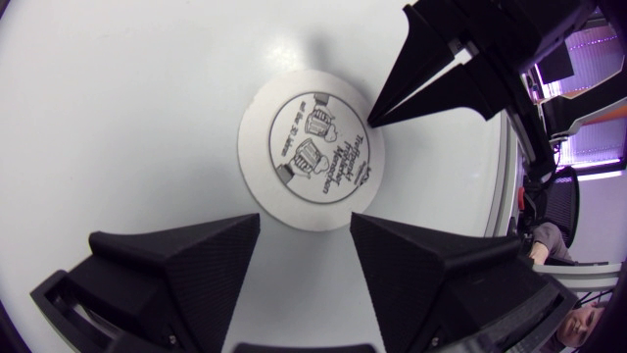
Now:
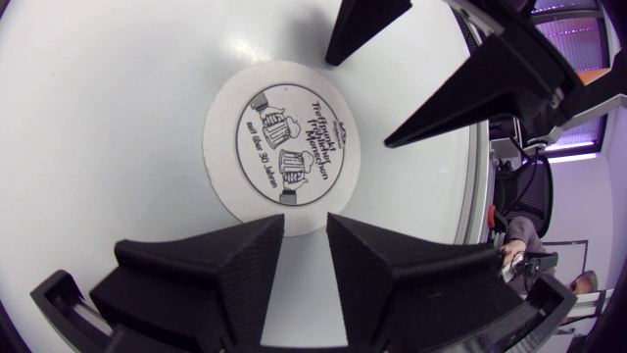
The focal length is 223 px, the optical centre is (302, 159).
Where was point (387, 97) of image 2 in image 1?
hidden
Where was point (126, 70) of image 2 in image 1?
[259, 11]
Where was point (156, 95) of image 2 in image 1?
[283, 31]
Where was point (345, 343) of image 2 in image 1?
hidden
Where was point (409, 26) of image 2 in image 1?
hidden
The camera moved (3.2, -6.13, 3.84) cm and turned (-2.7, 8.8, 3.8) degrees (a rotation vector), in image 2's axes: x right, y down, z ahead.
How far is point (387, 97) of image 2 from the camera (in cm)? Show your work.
Match in image 1: hidden, so can't triangulate
Estimated depth ~ 18.0 cm
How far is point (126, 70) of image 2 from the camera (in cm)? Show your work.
Match in image 1: (259, 11)
Lens distortion: too large to triangulate
Estimated depth ~ 7.9 cm
